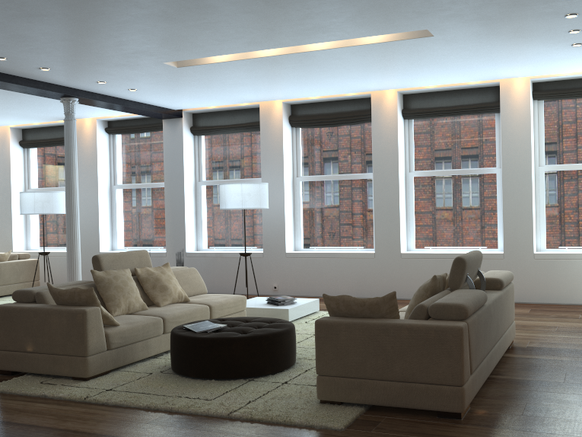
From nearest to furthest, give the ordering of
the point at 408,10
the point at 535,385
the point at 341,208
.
the point at 535,385 → the point at 408,10 → the point at 341,208

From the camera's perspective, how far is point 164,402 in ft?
15.6

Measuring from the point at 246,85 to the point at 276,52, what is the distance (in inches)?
70.1

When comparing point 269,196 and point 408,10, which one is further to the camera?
point 269,196

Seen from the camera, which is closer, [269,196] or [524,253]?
[524,253]

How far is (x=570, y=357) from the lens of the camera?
18.7ft

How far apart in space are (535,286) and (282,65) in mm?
4419

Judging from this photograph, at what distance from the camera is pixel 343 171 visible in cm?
1040

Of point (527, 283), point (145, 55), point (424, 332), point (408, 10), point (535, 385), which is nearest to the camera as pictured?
point (424, 332)

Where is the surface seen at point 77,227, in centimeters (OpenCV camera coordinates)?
(-285, 12, 920)

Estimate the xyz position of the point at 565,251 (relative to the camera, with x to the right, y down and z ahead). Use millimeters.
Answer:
(3731, 450, 8988)

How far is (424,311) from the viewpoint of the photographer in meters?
4.42

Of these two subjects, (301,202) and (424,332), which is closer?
(424,332)

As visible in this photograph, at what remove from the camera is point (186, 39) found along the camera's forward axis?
657cm

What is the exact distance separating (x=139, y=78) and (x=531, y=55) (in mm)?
4657

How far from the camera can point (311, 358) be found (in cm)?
592

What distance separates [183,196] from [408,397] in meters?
7.56

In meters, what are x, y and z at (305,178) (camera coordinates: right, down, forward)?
(0.23, -0.63, 10.64)

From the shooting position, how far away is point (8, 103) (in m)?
10.2

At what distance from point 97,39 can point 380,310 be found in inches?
154

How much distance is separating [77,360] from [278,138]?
5.75 meters

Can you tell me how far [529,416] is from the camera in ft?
13.6

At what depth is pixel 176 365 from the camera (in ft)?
18.0
